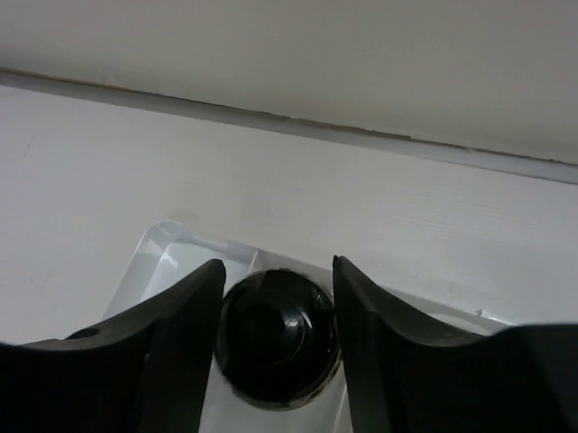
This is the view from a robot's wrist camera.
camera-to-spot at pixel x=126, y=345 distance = 0.06 m
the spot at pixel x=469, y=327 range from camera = 0.23 m
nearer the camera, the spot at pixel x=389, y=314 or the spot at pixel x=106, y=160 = the spot at pixel x=389, y=314
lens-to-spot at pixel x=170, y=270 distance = 0.27 m
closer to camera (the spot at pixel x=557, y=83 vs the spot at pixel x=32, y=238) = the spot at pixel x=557, y=83
